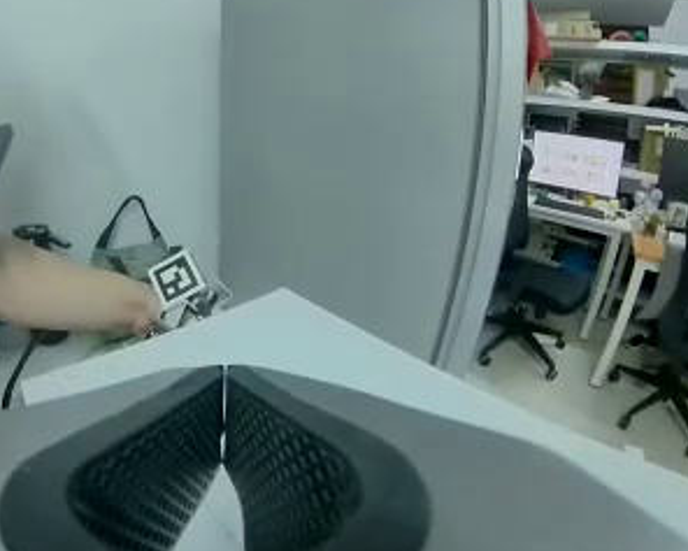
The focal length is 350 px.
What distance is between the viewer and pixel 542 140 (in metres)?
2.25

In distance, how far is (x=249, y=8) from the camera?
526mm

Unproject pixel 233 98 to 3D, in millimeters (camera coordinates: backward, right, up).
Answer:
(-620, -207, 350)

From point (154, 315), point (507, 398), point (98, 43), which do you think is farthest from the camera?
point (507, 398)

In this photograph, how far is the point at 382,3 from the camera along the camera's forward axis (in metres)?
0.45

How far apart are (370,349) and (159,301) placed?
27.9 centimetres

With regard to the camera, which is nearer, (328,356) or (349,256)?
(328,356)

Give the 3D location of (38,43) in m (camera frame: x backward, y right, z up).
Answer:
(-0.395, -0.544, 0.421)

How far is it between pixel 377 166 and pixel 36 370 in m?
0.72

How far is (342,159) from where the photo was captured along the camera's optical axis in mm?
570

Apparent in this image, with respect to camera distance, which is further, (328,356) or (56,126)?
(56,126)

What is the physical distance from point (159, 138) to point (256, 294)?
41.9 centimetres

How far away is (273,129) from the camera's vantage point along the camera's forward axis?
60.9cm

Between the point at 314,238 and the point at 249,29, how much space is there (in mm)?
420

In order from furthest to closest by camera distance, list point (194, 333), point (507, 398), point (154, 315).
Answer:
1. point (507, 398)
2. point (154, 315)
3. point (194, 333)

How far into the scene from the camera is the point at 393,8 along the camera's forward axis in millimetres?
443

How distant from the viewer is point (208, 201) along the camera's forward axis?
2.722 feet

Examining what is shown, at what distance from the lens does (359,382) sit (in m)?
0.31

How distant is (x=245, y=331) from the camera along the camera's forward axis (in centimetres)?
34.9

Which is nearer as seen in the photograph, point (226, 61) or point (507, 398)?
point (226, 61)

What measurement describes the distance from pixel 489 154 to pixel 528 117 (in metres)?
2.83

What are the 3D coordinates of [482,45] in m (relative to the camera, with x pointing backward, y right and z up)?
(-0.421, 0.203, 0.291)

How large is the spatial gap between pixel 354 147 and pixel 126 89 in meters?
0.49
